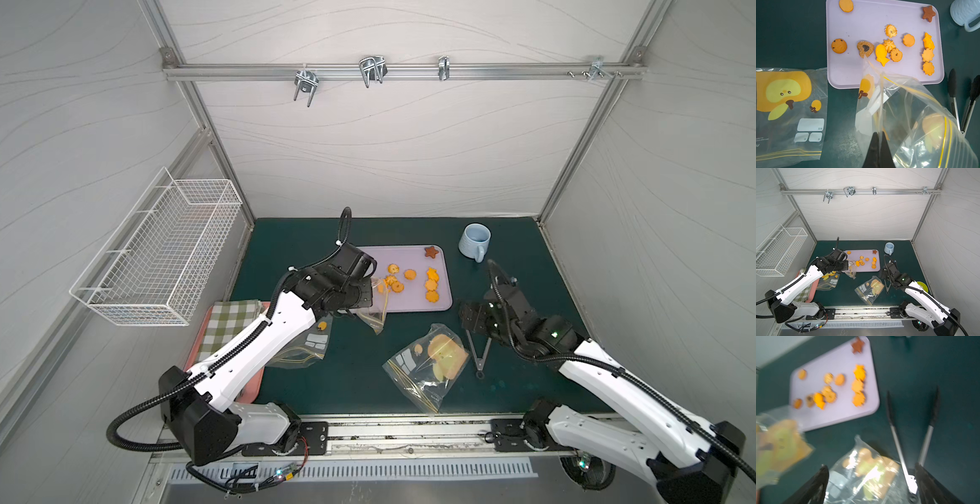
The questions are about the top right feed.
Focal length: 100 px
Prompt: Measured side to side, is the cookies near (896,55) larger than 7.7 cm?
Response: No

Prompt: From this vantage point, how far off is the cookies near (896,55)? Use centimetres. No need to be exact. Leave out the unit.
Response: 32

